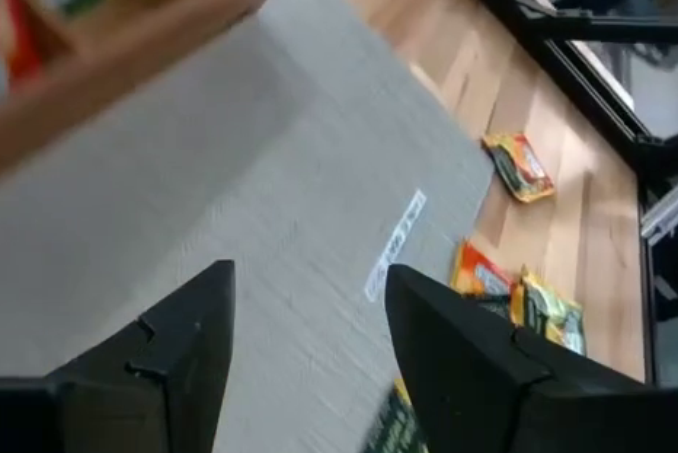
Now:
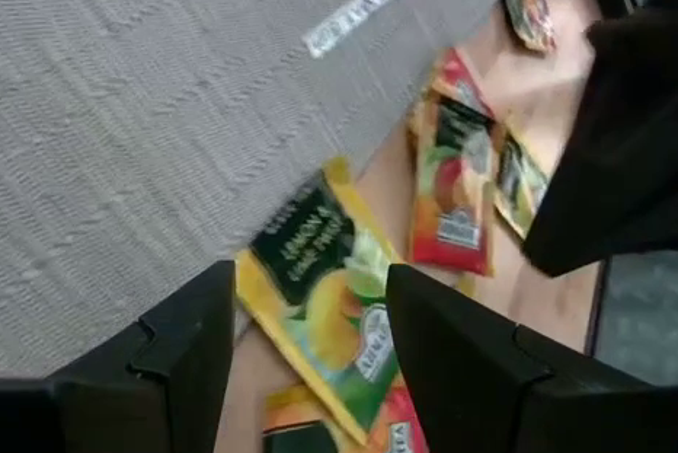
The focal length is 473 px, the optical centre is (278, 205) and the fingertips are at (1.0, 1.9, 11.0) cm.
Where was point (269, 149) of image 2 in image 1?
[359, 384]
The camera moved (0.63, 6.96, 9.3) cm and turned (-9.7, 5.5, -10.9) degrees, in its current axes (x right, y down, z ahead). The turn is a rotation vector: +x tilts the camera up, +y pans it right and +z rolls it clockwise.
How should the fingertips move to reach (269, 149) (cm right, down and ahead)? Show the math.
Same point in image 1: (359, 384)
Lens distortion: small
With the camera's turn undone = (359, 384) rotated by (9.7, -5.5, 10.9) degrees = (284, 304)
Parallax in y = 304 - 149 = 155 px
Pixels from centre = 304 - 205 = 99 px
Depth = (focal length · move down - pixels from centre · move ahead) / parallax = (473 · 6.96 - 99 · 9.3) / 155 = (3292.08 - 920.7) / 155 = 2371.38 / 155 = 15.3 cm
Right of the camera = (x - centre x) · depth / focal length = (269 - 278) · 15.3 / 473 = -0.3 cm
Down from the camera = (y - centre y) · depth / focal length = (149 - 205) · 15.3 / 473 = -1.8 cm
Offset = (right, down, depth) - fingertips = (-0.3, -1.8, 15.3) - (1.0, 1.9, 11.0) = (-1.3, -3.7, 4.3) cm
Between the fingers? no
